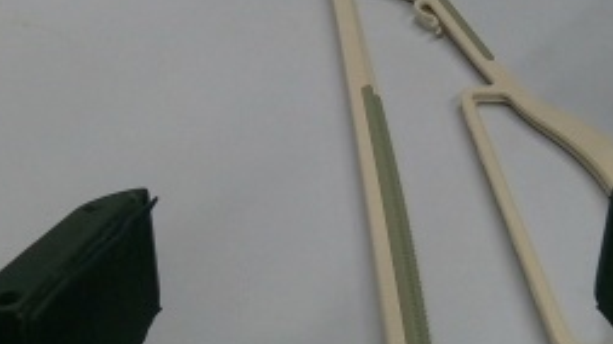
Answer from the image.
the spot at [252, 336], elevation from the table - 0.0 in
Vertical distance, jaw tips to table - 3.3 in
